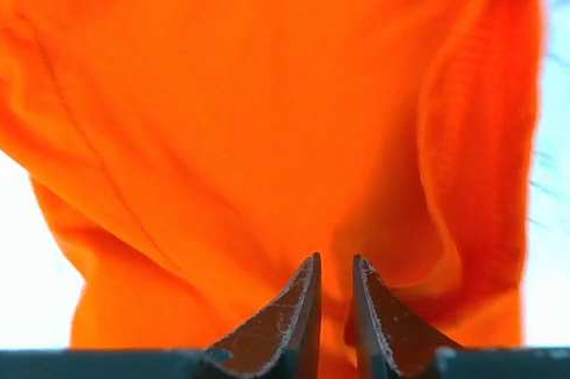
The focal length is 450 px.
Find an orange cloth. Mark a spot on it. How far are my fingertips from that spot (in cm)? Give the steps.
Where the fingertips would meet: pixel (336, 268), depth ≈ 14.9 cm
Orange cloth: pixel (217, 117), depth ≈ 16.7 cm
Ahead = object depth - fingertip depth = 16.7 - 14.9 = 1.8 cm
Right of the fingertips ≈ -4.4 cm
Down from the fingertips ≈ -5.3 cm
Total distance = √(ahead² + right² + down²) = √(1.8² + (-4.4)² + (-5.3)²) = 7.1 cm
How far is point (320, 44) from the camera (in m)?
0.159
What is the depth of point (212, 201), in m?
0.171
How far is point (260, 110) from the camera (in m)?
0.165
